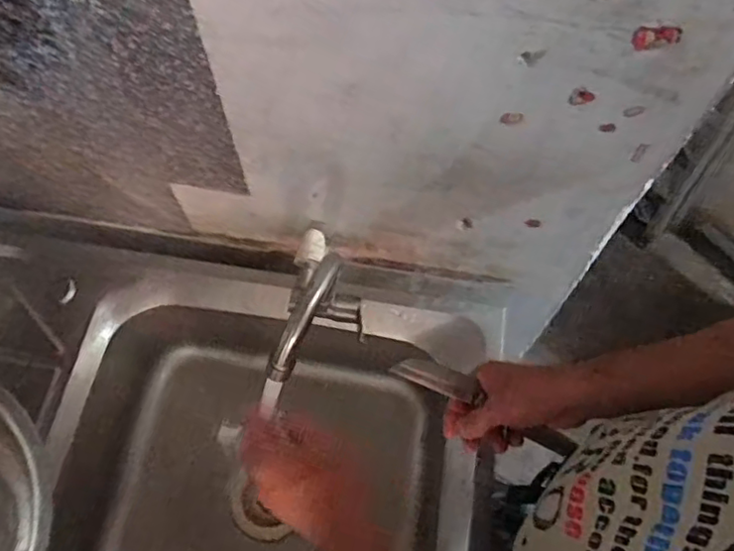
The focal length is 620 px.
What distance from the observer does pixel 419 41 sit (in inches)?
17.31

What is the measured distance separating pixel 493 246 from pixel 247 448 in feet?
1.101

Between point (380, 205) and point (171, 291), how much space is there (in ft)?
0.972

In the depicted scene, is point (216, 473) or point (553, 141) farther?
point (216, 473)

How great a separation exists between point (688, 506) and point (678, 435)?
1.63 inches

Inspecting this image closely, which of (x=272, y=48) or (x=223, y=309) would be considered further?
(x=223, y=309)

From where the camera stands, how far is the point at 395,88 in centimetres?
48.7

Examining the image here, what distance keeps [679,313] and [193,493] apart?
5.003 ft

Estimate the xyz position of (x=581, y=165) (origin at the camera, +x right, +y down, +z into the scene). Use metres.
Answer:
(0.186, -0.095, 0.538)

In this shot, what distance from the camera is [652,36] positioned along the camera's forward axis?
1.340 feet

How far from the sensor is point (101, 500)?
80.5 cm

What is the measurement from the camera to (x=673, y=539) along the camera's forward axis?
0.322 metres

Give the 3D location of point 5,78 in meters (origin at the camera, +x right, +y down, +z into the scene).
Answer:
(-0.286, -0.156, 0.492)

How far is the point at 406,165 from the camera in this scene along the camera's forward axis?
581 mm

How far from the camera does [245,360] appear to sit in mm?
890

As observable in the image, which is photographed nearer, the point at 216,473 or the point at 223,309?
the point at 223,309

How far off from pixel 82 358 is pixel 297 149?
0.388 metres

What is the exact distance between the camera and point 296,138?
0.567 meters

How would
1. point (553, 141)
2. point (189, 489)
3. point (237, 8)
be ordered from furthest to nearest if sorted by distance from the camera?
point (189, 489) > point (553, 141) > point (237, 8)

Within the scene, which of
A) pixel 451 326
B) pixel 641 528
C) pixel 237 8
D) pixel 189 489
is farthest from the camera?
pixel 189 489

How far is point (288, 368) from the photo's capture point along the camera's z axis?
50.0 centimetres

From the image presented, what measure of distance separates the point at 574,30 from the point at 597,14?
18mm

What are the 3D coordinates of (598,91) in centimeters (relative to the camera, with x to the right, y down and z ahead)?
(17.1, -13.6, 45.8)
